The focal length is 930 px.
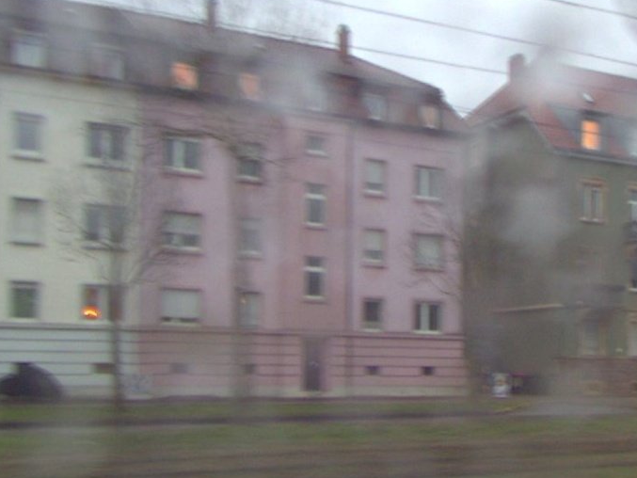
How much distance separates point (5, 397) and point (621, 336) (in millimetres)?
31035

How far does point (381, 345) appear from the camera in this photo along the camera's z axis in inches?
1669

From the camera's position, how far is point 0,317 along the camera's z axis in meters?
35.7

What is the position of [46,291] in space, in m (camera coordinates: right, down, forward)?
(-10.42, 1.98, 36.56)

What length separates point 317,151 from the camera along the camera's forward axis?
4193cm

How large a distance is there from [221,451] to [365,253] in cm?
3005

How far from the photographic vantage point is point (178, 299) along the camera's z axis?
1529 inches

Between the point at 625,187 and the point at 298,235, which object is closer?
the point at 298,235

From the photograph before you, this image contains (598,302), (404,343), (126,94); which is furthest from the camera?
(598,302)

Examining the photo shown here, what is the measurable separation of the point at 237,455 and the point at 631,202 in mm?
42409

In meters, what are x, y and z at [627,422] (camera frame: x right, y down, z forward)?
(6.54, 3.70, 18.96)

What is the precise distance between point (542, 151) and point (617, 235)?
603 centimetres

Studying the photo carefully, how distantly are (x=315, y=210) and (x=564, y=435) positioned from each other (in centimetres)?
2631

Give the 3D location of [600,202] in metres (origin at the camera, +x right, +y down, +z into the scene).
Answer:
(15.09, -1.87, 48.84)

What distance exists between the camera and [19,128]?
41.1 m

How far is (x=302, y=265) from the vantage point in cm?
4101

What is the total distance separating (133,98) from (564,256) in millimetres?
44259

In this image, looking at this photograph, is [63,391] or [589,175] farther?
[589,175]

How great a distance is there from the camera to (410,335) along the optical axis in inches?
1696

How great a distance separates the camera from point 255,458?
39.3ft

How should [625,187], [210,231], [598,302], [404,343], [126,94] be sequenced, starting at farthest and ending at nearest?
1. [625,187]
2. [598,302]
3. [404,343]
4. [210,231]
5. [126,94]

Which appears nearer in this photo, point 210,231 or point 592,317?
point 210,231

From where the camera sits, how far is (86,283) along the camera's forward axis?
3728 centimetres
